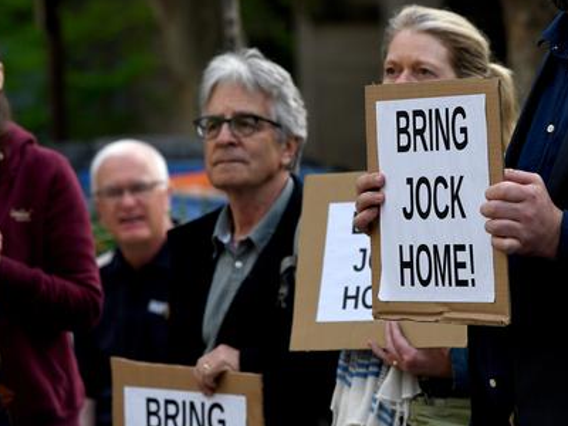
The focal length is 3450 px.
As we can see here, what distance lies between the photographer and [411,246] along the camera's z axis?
26.2 ft

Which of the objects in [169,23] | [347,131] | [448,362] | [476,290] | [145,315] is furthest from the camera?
[347,131]

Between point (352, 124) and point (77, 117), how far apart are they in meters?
5.84

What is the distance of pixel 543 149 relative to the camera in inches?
299

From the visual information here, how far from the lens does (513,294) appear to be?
7653mm

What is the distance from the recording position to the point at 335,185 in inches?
404

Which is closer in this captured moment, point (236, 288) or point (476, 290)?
point (476, 290)

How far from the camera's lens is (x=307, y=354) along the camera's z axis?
10.5 m

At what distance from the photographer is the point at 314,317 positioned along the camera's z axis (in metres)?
9.99

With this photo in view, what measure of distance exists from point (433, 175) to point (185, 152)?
736 inches

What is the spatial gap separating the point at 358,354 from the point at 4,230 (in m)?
1.73

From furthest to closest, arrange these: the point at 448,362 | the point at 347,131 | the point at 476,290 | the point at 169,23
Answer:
the point at 347,131
the point at 169,23
the point at 448,362
the point at 476,290

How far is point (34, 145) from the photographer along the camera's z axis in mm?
11474

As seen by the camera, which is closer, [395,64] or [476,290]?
[476,290]

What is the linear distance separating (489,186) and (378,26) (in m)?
43.8

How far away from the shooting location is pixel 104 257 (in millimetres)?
16295

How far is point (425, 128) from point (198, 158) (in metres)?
18.1

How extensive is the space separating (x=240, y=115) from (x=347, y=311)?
3.71ft

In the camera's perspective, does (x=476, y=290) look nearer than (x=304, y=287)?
Yes

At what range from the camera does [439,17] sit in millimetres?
9589

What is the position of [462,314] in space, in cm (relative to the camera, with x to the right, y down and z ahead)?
(40, 23, 765)

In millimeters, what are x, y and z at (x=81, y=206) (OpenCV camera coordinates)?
(-666, -21, 11362)

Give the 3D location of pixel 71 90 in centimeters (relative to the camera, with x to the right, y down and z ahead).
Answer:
(-328, -190, 5337)
